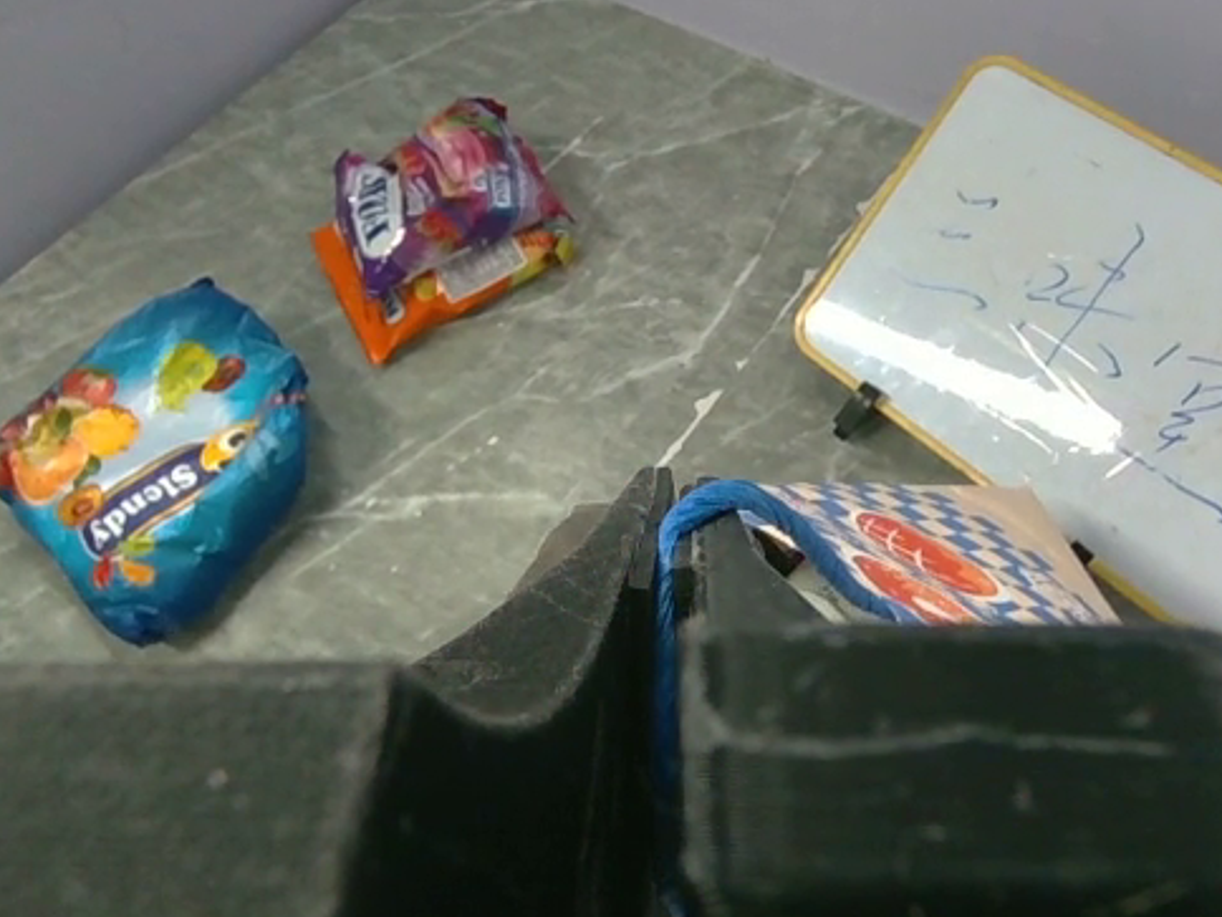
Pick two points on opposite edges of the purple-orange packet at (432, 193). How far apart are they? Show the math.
True size ≈ 13.7 cm
Edges: (340, 233), (531, 151)
Apparent size = sqrt((531 - 340)^2 + (233 - 151)^2) = 208 px
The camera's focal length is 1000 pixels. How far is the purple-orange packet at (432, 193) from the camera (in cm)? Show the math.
Depth = focal length * true size / apparent size = 1000 * 13.7 / 208 = 65.9 cm
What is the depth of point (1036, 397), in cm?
55.0
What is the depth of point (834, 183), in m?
0.72
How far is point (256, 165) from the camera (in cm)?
77.4
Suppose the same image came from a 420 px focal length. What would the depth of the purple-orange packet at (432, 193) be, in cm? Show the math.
Depth = focal length * true size / apparent size = 420 * 13.7 / 208 = 27.7 cm
